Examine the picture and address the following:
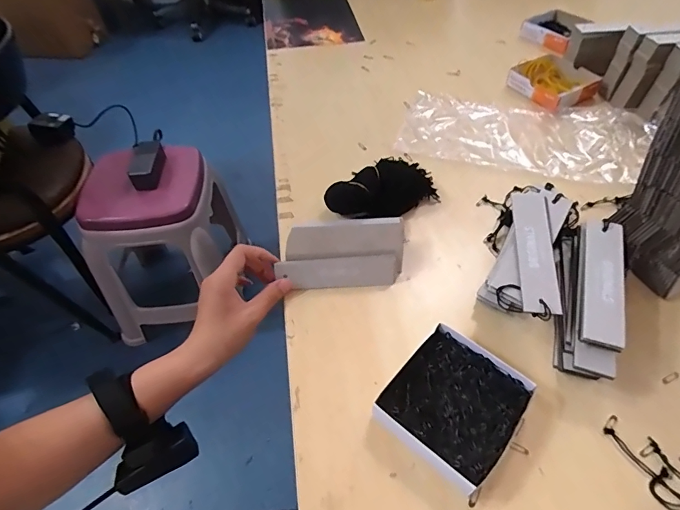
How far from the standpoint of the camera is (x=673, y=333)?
0.406 m

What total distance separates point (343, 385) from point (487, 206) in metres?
0.294

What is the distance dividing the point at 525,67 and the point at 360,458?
2.158 feet

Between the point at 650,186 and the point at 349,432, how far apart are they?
0.367 m

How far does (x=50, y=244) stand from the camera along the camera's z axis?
1560 mm

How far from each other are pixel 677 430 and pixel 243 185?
1.651 metres

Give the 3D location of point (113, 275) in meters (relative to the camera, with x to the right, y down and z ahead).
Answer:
(-0.617, 0.057, 1.126)

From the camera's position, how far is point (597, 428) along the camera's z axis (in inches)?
13.73

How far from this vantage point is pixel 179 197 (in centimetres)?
103.6

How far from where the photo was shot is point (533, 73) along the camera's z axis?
693 millimetres

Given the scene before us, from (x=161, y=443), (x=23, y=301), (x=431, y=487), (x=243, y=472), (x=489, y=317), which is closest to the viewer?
(x=431, y=487)

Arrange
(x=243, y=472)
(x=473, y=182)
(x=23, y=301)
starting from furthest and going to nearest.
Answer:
1. (x=23, y=301)
2. (x=243, y=472)
3. (x=473, y=182)

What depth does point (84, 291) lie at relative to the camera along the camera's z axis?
1503mm

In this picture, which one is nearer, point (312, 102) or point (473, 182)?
point (473, 182)

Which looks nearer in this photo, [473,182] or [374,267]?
[374,267]

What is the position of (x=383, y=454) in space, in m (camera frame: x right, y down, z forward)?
(0.036, 0.163, 0.338)

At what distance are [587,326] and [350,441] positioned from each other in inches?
8.66

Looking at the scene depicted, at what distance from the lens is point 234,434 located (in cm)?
103.3

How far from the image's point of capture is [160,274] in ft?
4.892

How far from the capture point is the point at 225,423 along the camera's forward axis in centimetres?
103.4

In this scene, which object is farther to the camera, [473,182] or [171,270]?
[171,270]

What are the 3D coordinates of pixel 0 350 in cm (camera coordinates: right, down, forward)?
(-107.0, 30.0, 130.5)

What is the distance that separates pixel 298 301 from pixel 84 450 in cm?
22.7
